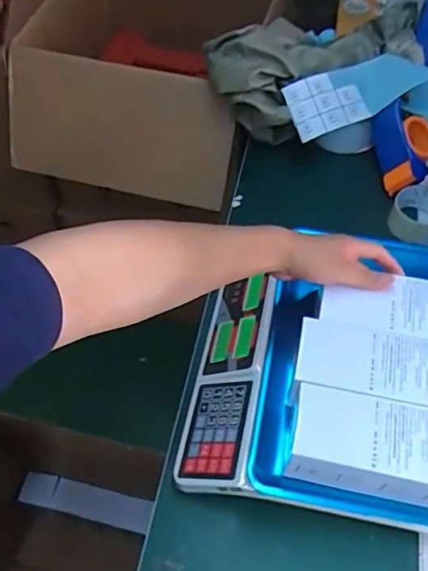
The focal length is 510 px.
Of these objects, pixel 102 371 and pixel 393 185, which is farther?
pixel 102 371

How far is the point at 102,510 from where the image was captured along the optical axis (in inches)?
44.36

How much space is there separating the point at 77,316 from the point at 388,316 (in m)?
0.312

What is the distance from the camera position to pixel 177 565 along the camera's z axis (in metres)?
0.533

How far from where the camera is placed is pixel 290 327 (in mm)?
598

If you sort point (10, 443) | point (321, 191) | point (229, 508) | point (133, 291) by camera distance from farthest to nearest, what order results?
point (10, 443), point (321, 191), point (229, 508), point (133, 291)

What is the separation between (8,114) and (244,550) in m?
1.008

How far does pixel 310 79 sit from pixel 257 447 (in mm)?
645

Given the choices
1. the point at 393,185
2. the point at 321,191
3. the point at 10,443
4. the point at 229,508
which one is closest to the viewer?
the point at 229,508

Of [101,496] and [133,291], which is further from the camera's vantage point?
[101,496]

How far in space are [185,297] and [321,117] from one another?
1.826 ft

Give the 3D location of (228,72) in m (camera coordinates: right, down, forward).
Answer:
(0.025, -0.353, 0.876)

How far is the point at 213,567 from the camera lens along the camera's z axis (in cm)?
53.0

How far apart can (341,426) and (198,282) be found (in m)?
0.181

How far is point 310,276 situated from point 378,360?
10.6 cm

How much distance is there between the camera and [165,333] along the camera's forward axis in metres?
1.064

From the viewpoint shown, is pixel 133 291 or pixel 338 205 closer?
pixel 133 291

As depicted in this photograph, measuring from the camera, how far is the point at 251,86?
2.872 feet

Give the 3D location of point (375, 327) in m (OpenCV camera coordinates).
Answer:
(0.161, 0.042, 0.509)

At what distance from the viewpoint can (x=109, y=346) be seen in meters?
1.081

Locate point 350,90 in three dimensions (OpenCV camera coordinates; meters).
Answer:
(0.234, -0.332, 0.896)

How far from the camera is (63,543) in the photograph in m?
1.202

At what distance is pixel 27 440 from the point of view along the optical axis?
114.8 cm
